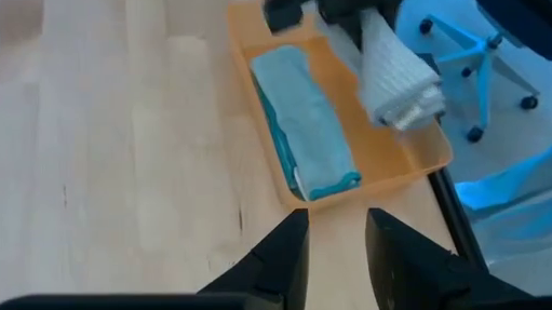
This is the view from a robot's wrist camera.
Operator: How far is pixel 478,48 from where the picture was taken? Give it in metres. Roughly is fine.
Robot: 1.60 m
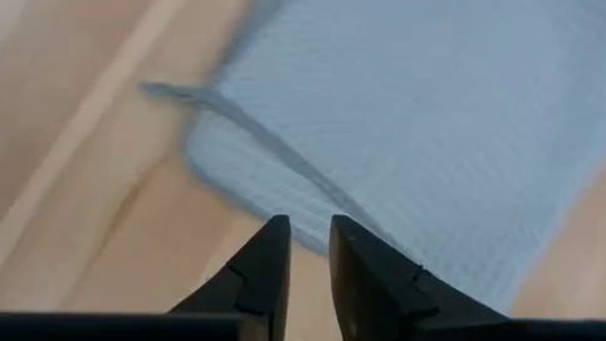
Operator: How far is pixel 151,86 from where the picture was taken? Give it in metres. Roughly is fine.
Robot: 0.20 m
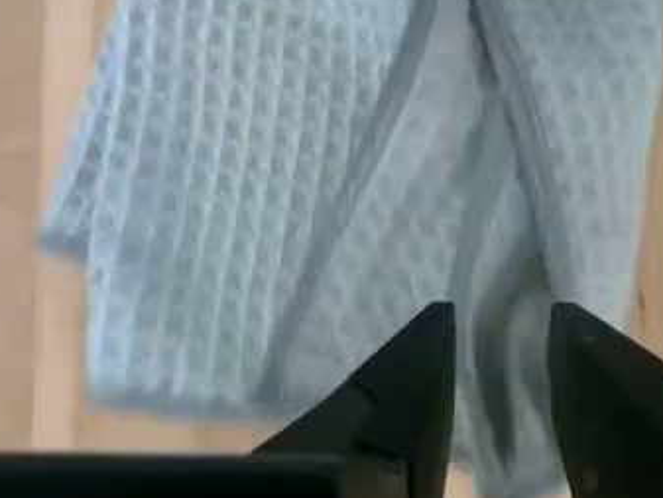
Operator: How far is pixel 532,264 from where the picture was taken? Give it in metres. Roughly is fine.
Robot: 0.16 m
